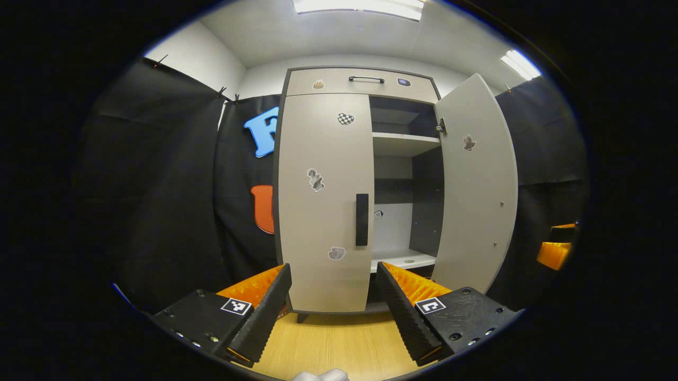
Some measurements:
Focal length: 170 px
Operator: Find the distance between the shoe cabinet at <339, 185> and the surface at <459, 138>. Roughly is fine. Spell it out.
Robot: three hundred fifty-seven millimetres
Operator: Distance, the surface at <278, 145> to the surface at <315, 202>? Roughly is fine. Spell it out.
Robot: two hundred one millimetres
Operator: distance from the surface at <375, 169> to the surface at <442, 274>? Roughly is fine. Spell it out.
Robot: five hundred thirty-eight millimetres
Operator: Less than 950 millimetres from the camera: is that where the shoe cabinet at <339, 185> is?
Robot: yes
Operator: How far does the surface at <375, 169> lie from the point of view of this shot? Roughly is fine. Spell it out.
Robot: seven hundred thirteen millimetres
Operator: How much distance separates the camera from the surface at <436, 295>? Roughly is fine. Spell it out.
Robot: seventy-six millimetres
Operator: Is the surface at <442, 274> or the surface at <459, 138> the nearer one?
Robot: the surface at <459, 138>
